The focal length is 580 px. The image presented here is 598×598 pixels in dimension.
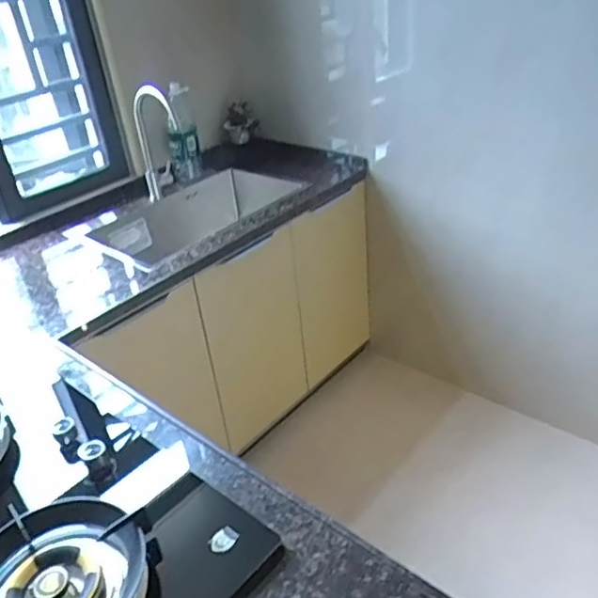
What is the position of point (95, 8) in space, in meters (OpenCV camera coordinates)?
(-0.561, -0.800, 1.612)

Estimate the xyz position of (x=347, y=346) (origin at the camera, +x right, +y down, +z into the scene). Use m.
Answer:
(0.173, 0.170, 2.088)

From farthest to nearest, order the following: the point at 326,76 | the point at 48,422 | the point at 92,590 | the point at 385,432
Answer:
the point at 326,76 → the point at 385,432 → the point at 48,422 → the point at 92,590

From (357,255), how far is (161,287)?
0.650 metres

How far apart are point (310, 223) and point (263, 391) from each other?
613 mm

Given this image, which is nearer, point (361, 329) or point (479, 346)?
point (479, 346)

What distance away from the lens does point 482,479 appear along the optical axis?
1.877 metres

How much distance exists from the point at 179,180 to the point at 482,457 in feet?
4.326

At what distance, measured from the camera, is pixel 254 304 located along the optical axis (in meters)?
1.747

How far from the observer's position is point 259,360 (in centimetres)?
188.0

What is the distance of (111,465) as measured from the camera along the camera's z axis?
3.052 ft

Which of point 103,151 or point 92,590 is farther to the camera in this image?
point 103,151

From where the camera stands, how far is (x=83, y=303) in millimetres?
1959

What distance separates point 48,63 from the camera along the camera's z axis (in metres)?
1.657

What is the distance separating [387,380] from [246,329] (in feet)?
1.844

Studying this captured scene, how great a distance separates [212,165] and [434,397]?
109.9cm

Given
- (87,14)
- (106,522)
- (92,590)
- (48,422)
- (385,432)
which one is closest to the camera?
(92,590)

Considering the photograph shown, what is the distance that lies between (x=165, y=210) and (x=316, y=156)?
0.500m

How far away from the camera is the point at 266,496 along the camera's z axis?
34.23 inches

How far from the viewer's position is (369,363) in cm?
207.8

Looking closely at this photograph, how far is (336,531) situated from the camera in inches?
31.89

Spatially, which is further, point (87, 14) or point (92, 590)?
point (87, 14)

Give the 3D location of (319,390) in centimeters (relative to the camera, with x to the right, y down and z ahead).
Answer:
(6.9, 31.5, 200.8)
